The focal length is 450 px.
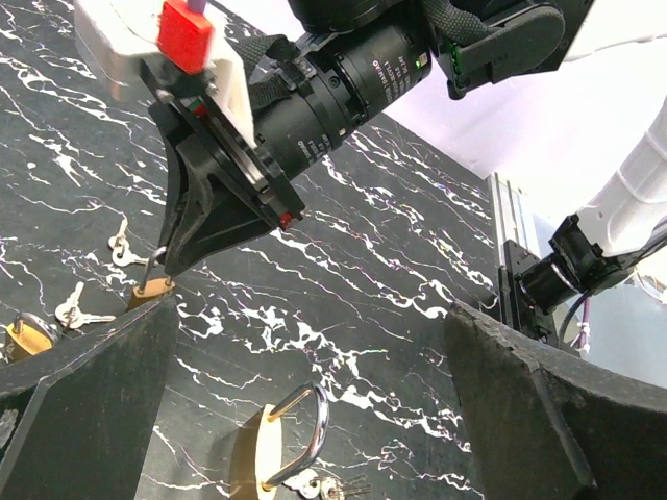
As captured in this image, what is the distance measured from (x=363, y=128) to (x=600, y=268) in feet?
1.224

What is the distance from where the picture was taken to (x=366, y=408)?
38.0cm

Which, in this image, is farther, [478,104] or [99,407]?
[478,104]

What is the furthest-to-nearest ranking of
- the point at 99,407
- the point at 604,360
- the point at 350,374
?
the point at 604,360 > the point at 350,374 > the point at 99,407

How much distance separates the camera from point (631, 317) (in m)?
0.789

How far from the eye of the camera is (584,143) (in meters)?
0.783

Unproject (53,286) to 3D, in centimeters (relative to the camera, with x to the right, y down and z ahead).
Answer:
(-19.4, 2.6, 30.2)

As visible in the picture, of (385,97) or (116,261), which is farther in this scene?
(116,261)

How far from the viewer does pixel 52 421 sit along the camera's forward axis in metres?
0.078

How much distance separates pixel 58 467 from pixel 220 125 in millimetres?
159

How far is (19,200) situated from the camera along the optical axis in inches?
12.90

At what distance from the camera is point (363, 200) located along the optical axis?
0.571 meters

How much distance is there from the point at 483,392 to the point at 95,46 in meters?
0.176

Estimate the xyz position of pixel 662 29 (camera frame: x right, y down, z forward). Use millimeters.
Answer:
(194, -130, 273)

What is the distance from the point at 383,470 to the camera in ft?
1.158

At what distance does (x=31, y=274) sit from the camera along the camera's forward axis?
11.82 inches

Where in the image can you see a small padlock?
[152, 292]

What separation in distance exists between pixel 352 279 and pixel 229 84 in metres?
0.308

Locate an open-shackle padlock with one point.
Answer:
(280, 448)
